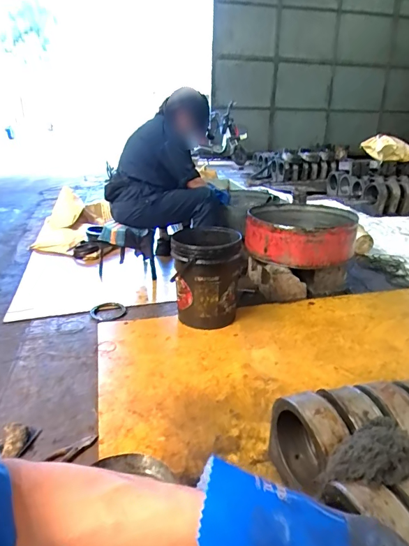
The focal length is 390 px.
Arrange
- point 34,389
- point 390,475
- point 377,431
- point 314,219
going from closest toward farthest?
point 390,475, point 377,431, point 34,389, point 314,219

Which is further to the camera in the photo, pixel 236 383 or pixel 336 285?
pixel 336 285

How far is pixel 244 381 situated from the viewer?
1.40 metres

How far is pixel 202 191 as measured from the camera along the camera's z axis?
2.22 meters

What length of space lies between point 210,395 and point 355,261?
5.660 feet

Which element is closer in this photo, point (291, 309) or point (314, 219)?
point (291, 309)

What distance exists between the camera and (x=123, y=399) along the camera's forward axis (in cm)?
130.8

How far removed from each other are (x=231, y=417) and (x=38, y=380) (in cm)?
71.9

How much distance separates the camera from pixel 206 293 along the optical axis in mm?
1656

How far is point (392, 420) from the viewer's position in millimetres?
850

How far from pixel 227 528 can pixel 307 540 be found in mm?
63

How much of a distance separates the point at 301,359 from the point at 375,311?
2.015ft

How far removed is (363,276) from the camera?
241.0 cm

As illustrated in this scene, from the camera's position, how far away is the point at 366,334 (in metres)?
1.71

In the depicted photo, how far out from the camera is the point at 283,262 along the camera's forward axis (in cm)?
199.1

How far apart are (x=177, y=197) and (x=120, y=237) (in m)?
0.40

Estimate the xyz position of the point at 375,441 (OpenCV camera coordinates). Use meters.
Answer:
(0.331, 0.325, 0.751)

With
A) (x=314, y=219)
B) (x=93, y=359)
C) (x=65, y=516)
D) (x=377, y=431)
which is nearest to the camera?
(x=65, y=516)

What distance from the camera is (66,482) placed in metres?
0.33

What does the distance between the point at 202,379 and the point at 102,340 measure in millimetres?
502

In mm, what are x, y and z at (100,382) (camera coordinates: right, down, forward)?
(-370, 390, 1389)

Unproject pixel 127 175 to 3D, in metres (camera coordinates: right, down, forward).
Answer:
(-0.428, -0.540, 2.156)

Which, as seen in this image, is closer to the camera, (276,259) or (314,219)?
(276,259)
